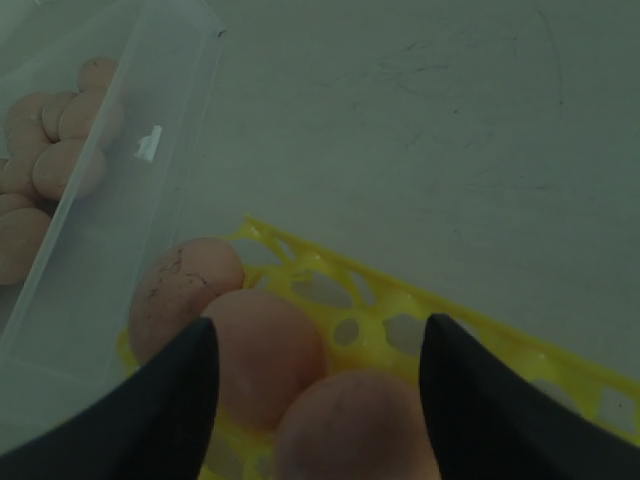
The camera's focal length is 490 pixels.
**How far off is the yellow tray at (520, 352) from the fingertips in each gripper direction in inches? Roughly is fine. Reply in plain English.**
In gripper coordinates, the offset from the fingertips to the yellow tray at (520, 352) is 3 inches to the right, 1 inch down and 2 inches forward.

